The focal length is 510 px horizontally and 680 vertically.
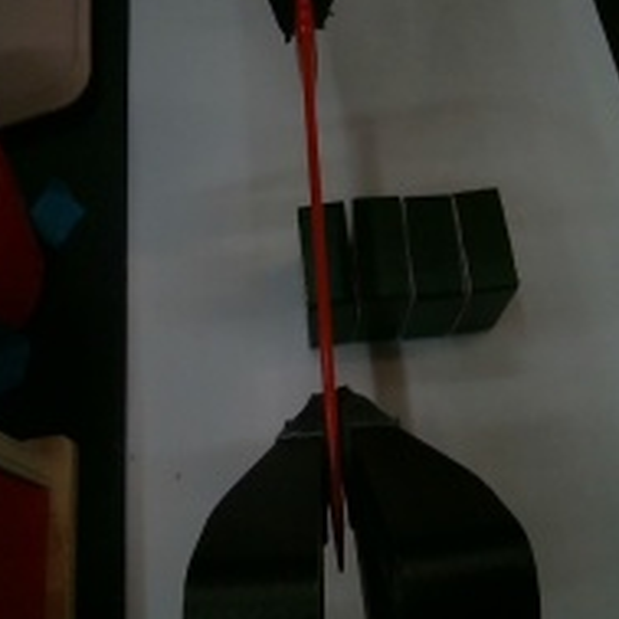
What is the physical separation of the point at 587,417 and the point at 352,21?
0.653 ft

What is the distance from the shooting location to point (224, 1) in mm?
295

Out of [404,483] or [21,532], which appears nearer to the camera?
[404,483]

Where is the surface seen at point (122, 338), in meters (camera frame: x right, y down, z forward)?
(-0.085, 0.010, 0.230)

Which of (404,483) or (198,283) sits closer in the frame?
(404,483)

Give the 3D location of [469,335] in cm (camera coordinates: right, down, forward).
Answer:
(7.2, 0.9, 22.5)

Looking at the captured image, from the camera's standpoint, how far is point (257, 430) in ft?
0.70

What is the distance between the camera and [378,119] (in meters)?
0.27

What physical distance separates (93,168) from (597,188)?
0.833 ft

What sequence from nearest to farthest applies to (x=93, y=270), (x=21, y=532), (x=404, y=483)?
1. (x=404, y=483)
2. (x=21, y=532)
3. (x=93, y=270)

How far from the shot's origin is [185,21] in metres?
0.29

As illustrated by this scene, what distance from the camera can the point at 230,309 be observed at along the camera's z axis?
23.3 centimetres

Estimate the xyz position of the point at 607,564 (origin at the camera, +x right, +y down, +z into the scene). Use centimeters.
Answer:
(11.7, 7.5, 19.1)

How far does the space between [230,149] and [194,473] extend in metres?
0.12

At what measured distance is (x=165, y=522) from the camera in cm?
20.4

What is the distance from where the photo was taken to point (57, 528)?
191 mm

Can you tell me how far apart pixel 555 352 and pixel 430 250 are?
7.6cm

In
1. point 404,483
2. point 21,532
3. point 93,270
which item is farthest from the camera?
point 93,270

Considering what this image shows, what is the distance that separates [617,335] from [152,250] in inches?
8.56

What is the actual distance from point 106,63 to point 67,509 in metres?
0.18

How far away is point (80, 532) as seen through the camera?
7.98 inches

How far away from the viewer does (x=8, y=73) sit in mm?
277
